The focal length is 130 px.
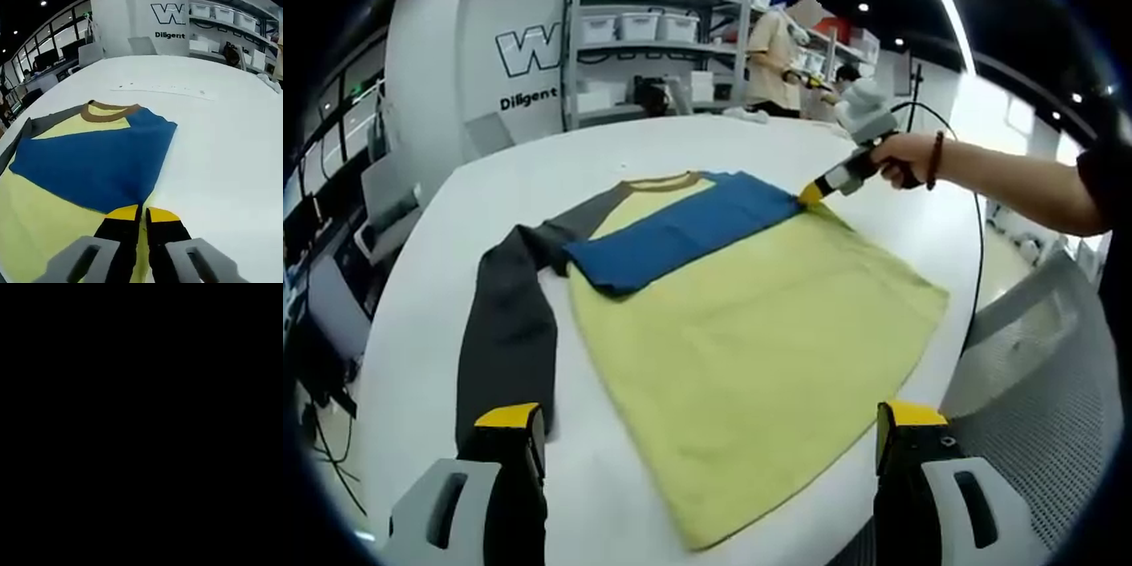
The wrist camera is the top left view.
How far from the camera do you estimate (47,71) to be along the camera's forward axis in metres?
1.527

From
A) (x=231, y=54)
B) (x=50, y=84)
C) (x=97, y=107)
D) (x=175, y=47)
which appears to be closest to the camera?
(x=97, y=107)

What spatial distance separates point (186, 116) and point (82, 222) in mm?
237

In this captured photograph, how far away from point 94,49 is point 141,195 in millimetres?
2312

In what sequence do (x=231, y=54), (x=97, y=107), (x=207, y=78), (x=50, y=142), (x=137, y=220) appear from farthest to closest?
(x=231, y=54) → (x=207, y=78) → (x=97, y=107) → (x=50, y=142) → (x=137, y=220)

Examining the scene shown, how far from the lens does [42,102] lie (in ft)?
1.334

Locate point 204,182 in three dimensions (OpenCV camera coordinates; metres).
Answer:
(0.077, 0.050, 0.140)

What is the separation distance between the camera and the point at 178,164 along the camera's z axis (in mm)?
162

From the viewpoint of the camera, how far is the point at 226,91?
12.15 inches

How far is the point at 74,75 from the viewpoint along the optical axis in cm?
61.4

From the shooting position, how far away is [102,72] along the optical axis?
1.710 feet

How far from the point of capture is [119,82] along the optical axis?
1.272 feet

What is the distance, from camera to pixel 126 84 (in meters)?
0.368

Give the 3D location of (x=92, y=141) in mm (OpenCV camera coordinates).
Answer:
(-80, -1, 200)

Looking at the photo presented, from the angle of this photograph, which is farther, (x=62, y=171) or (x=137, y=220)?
(x=62, y=171)

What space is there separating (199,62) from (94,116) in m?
0.667

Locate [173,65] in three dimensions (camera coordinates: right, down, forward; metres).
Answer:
(0.149, -0.351, 0.508)

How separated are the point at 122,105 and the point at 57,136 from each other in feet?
0.506

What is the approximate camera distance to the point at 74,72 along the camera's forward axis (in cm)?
164.7

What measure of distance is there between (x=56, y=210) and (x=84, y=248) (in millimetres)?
122

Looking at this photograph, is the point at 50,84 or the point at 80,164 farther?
the point at 50,84

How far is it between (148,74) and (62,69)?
1.878m

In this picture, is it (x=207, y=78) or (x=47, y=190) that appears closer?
(x=47, y=190)
